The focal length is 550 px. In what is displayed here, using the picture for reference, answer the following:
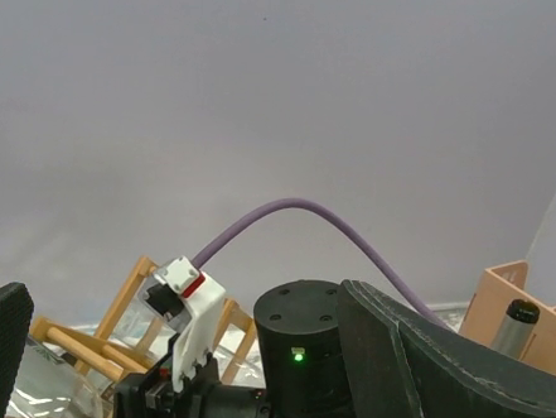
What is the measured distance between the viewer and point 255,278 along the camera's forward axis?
931mm

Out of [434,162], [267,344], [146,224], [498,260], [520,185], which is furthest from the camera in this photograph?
[498,260]

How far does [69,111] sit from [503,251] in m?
0.852

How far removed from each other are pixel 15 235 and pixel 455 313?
0.813 meters

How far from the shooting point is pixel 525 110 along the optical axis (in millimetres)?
967

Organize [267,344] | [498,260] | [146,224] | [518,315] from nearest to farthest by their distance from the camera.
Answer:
[267,344] < [518,315] < [146,224] < [498,260]

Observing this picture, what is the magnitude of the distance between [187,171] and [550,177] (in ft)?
2.241

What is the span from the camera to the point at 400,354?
107 millimetres

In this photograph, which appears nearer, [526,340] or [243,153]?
[526,340]

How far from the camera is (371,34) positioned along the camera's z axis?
0.798 meters

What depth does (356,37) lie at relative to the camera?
2.599 feet

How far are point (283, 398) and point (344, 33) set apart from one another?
0.601 metres

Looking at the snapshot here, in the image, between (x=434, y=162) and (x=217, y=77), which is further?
(x=434, y=162)

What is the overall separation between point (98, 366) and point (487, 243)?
0.835 meters

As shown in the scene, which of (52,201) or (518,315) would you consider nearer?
(518,315)

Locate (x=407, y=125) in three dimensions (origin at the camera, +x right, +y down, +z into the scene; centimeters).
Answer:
(20.0, -13.0, 89.6)

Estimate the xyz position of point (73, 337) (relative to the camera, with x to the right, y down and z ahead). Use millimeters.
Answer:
(-206, 130, 525)

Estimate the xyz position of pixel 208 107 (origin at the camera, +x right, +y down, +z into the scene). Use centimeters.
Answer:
(-9.9, -14.0, 76.1)

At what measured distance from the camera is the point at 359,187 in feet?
3.024

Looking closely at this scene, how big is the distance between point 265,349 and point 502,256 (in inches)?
36.98

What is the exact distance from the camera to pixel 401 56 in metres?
0.833

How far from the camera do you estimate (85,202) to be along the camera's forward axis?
76.1 centimetres

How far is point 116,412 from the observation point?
0.320 metres
